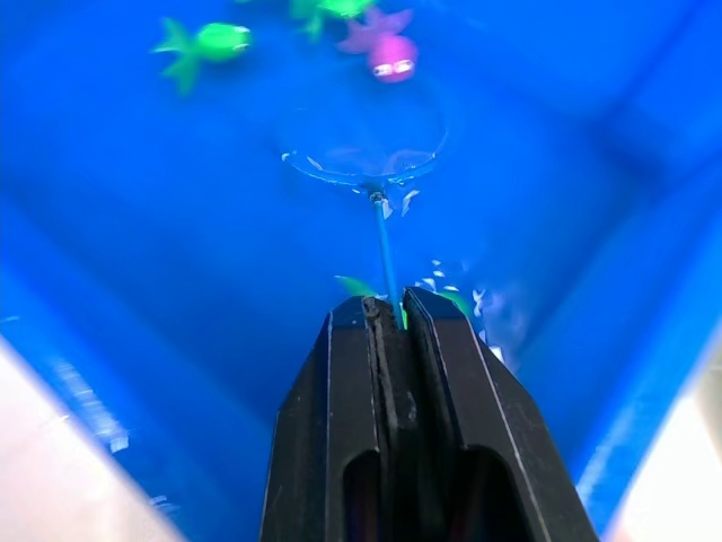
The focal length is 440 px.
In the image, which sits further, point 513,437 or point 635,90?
point 635,90

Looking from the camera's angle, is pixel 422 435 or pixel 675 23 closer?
pixel 422 435

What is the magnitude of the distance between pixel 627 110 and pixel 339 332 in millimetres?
157

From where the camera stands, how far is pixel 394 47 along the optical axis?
0.595 ft

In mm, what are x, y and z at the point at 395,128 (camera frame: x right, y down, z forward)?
(13, -57, 180)

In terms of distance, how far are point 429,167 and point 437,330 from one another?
0.116m

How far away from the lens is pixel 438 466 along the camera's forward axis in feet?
0.198

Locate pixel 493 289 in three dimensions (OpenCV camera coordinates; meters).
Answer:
(0.048, 0.008, 0.160)

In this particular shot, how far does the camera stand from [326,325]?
75 mm

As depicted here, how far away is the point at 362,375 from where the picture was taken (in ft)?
0.210

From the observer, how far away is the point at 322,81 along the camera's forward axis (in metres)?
0.187

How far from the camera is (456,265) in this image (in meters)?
0.163

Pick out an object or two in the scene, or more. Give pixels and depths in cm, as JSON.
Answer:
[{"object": "pink fish", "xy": [390, 57], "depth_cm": 18.0}]

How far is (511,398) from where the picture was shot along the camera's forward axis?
6.2 centimetres

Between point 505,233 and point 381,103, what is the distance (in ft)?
0.242

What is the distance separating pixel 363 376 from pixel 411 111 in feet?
0.475

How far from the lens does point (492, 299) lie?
159mm
